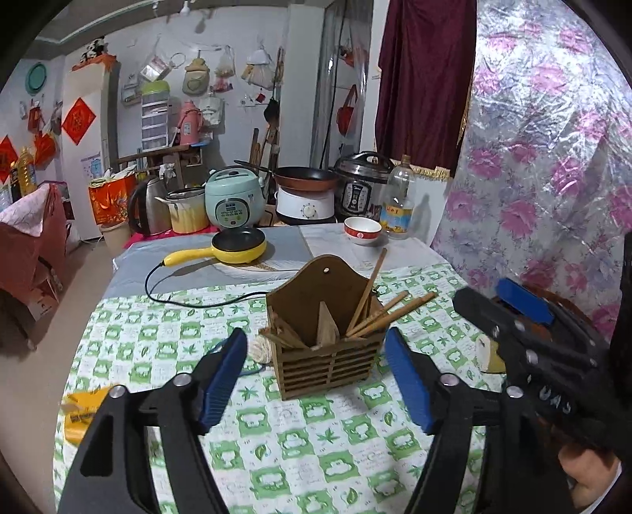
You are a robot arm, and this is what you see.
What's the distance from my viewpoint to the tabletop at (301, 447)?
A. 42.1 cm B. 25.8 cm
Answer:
B
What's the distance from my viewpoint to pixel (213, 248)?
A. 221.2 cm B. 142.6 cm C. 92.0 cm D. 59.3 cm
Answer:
D
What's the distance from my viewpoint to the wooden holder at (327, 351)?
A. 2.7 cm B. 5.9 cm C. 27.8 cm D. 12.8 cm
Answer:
C
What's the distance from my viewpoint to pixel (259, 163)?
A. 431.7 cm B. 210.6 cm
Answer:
B
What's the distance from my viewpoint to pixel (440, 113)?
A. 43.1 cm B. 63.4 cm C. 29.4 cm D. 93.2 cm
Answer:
B
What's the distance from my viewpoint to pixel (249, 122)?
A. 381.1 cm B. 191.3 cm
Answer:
B
